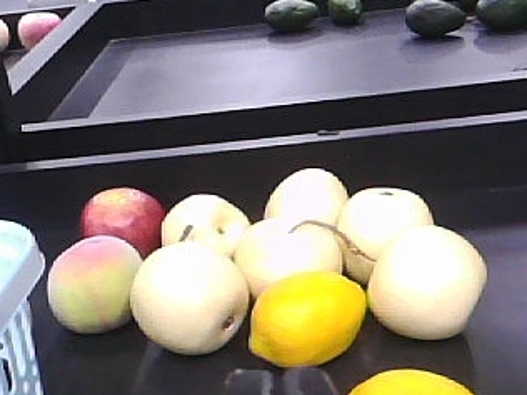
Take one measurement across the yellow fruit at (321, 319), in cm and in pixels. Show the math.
Physical size ≈ 7.9 cm
Edges: (250, 319), (362, 319)
Size in pixels = 362 − 250 = 112 px
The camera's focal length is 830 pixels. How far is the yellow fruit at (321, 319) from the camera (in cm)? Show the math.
Depth = focal length × physical size ÷ size in pixels = 830 × 7.9 ÷ 112 = 58.5 cm
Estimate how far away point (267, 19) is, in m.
1.478
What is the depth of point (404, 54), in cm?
127.2
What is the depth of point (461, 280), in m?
0.563
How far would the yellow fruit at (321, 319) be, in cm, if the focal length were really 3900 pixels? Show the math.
Depth = focal length × physical size ÷ size in pixels = 3900 × 7.9 ÷ 112 = 275.1 cm
